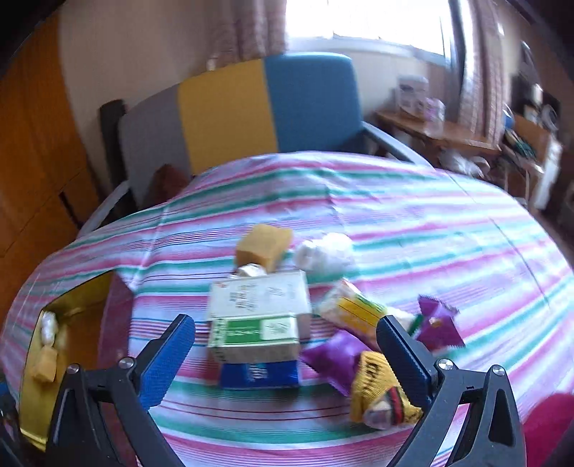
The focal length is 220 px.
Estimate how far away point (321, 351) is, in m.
0.170
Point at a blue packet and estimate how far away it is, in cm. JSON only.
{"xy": [276, 375], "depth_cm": 16.6}
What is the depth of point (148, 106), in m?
0.699
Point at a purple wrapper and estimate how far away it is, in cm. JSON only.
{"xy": [333, 359], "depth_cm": 16.3}
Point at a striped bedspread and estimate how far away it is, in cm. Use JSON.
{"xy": [449, 237], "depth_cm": 28.3}
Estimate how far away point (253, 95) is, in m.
0.704
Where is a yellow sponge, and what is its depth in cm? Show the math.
Location: (266, 244)
Opposite edges: (238, 242), (284, 251)
Apparent span = √((284 − 238)² + (251 − 242)²) = 47 px
Real span ≈ 6.0 cm
Distance from the camera = focal length × real span ÷ apparent span = 220 × 6.0 ÷ 47 = 28.1 cm
